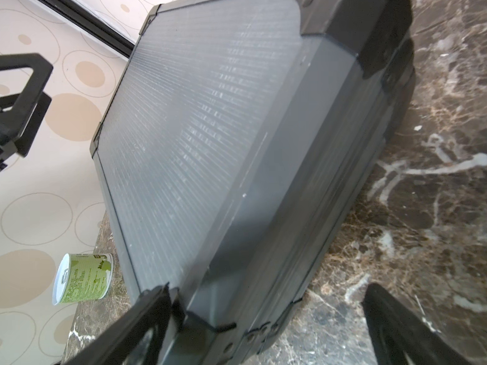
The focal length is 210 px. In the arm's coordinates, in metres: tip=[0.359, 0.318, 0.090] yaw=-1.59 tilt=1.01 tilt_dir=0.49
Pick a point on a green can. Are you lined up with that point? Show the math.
Green can: pixel (85, 270)
Where the gripper would land if lowered vertically: (333, 284)
Error right in the image ≈ -0.415 m
Error up in the image ≈ 0.000 m
Image right, in the arm's axes = (cos(yaw), sin(yaw)) = (cos(-1.59), sin(-1.59)) = (-0.019, -1.000)
Image up, in the arm's axes = (-sin(yaw), cos(yaw)) = (1.000, -0.019)
Move = error right × image right + error up × image up = -0.415 × (-0.019, -1.000) + 0.000 × (1.000, -0.019) = (0.008, 0.415) m
New position = tip + move = (0.359, 0.318) + (0.008, 0.415) = (0.367, 0.733) m
Length of the move = √(0.008² + 0.415²) = 0.415 m
Lined up (within 0.02 m)? 0.415 ≥ 0.02, so no
